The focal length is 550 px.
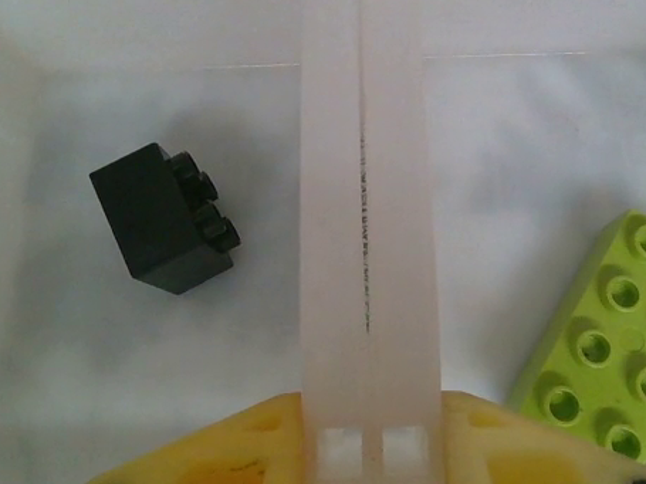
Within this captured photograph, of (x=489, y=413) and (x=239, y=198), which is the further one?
(x=239, y=198)

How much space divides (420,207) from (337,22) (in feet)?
0.124

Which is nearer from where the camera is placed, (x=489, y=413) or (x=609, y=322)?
(x=489, y=413)

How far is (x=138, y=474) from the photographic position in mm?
70

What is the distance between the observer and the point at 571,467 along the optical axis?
6.9cm

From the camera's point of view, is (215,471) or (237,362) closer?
(215,471)

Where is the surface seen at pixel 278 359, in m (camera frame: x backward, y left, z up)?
(-0.160, 0.012, -0.033)

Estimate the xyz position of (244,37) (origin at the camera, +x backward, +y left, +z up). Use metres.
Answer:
(-0.168, 0.024, 0.062)

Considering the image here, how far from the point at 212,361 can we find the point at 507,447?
107mm

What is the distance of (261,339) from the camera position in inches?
6.39

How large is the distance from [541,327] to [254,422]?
0.101m

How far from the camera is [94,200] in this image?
0.179 m

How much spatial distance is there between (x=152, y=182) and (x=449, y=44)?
0.099m

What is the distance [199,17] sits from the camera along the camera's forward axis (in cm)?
15.8

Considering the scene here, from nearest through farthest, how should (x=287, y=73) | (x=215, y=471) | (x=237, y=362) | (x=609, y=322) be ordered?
(x=215, y=471) < (x=609, y=322) < (x=237, y=362) < (x=287, y=73)

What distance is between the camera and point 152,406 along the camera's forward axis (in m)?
0.162

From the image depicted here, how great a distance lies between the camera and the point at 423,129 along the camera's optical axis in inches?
3.55

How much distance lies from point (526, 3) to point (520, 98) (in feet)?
0.100

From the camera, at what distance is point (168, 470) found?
73 mm

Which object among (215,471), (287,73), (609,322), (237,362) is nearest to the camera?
(215,471)

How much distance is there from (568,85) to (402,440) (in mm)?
138

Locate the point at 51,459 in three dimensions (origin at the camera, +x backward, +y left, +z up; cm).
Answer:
(-16.1, 7.5, -6.0)

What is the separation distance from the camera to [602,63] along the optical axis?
17.0 cm
